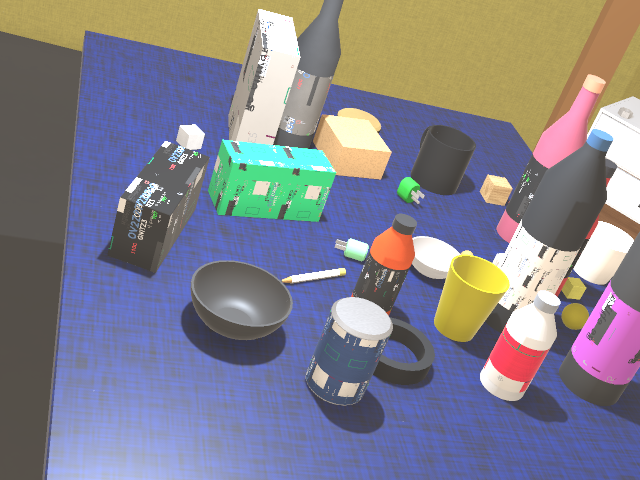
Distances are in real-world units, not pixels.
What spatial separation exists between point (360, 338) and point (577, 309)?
475 millimetres

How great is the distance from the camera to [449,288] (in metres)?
1.227

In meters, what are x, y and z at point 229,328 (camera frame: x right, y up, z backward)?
(-0.105, -0.103, -1.068)

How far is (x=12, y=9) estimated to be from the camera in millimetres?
3551

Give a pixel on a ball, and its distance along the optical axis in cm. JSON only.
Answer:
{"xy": [575, 316], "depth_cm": 134.9}

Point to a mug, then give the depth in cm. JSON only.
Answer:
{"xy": [442, 160], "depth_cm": 157.7}

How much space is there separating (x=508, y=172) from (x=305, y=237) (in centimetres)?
59.1

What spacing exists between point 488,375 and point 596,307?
174 mm

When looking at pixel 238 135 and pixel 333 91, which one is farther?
pixel 333 91

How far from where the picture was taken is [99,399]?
0.966 m

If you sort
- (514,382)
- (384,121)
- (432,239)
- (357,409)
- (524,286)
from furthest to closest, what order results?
(384,121) → (432,239) → (524,286) → (514,382) → (357,409)

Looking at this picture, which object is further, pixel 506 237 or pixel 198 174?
pixel 506 237

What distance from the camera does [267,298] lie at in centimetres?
116.5

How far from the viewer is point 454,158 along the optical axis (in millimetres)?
1573

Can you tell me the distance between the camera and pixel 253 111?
4.701ft

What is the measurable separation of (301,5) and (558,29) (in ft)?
3.505

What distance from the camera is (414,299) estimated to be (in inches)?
51.56

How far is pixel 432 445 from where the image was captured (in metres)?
1.065

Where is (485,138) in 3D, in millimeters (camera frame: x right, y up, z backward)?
(342, 210, -1892)
